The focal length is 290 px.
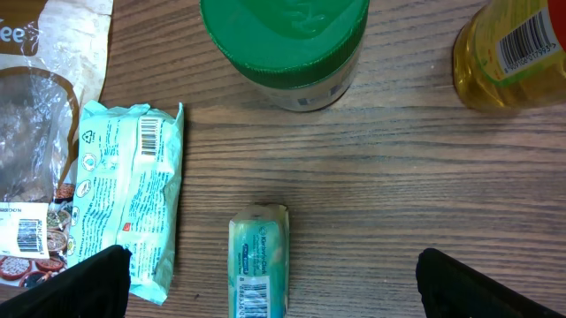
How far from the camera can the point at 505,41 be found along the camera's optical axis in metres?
0.12

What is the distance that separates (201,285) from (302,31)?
6.93 inches

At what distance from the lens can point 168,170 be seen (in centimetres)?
18.3

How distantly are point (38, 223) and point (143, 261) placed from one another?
83 mm

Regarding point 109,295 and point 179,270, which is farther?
point 179,270

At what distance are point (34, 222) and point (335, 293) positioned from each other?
0.21 m

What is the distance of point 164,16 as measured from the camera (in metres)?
0.21

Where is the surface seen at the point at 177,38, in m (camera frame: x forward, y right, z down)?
(0.205, -0.074, -0.086)

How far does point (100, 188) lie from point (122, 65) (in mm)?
92

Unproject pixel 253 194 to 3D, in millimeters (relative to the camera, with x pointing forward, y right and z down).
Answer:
(193, -18, 25)

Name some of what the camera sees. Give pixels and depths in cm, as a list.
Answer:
- small teal packet (259, 256): 13.9 cm

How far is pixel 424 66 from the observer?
17.6cm

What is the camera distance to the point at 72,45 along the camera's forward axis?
8.05 inches

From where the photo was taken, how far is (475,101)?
16.3 cm

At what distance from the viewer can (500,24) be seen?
4.95 inches

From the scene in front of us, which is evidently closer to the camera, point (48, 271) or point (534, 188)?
point (534, 188)

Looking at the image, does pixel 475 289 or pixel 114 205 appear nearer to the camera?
pixel 475 289

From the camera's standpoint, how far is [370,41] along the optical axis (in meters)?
0.18
